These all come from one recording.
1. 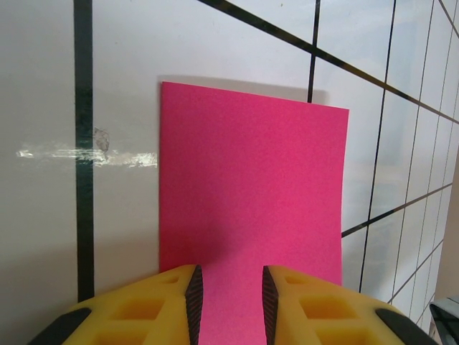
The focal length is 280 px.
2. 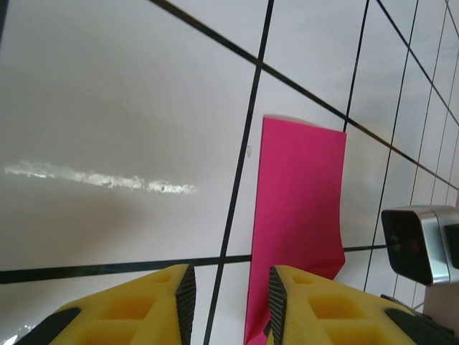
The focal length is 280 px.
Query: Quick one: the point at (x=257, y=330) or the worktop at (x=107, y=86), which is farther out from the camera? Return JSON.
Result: {"value": "point at (x=257, y=330)"}
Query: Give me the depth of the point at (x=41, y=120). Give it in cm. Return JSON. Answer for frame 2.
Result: {"value_cm": 8.4}
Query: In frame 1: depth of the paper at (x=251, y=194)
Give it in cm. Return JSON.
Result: {"value_cm": 10.9}
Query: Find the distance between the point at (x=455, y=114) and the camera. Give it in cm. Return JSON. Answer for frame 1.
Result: {"value_cm": 41.4}
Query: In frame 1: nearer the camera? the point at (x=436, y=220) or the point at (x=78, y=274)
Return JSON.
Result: {"value": "point at (x=78, y=274)"}
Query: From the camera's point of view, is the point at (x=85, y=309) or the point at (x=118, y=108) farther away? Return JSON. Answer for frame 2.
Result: {"value": "point at (x=118, y=108)"}
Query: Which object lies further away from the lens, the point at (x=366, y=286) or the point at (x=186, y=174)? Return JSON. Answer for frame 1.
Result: {"value": "point at (x=366, y=286)"}
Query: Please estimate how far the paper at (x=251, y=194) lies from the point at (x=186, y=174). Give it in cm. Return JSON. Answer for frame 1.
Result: {"value_cm": 3.1}
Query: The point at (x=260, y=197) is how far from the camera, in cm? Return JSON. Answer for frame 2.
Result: {"value_cm": 15.5}
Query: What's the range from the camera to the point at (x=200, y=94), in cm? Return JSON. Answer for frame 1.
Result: {"value_cm": 8.8}
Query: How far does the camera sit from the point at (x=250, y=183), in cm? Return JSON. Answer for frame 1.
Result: {"value_cm": 10.8}
